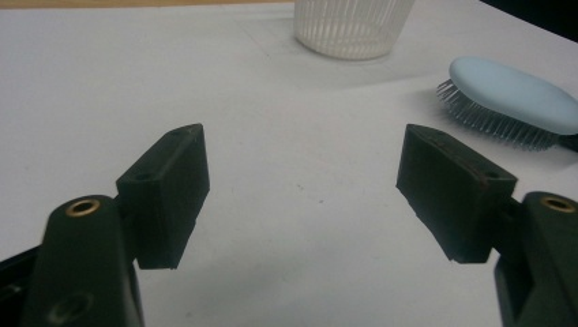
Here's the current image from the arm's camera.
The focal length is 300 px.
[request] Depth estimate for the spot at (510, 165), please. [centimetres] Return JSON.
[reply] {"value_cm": 23.3}
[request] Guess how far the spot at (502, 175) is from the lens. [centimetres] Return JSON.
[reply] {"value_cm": 7.4}
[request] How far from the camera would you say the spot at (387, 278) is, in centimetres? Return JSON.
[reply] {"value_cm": 14.9}
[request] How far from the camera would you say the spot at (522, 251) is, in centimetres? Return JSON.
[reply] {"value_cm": 6.6}
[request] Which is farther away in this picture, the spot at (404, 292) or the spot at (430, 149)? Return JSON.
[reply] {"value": "spot at (404, 292)"}
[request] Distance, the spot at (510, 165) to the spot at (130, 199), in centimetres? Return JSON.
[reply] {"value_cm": 26.9}
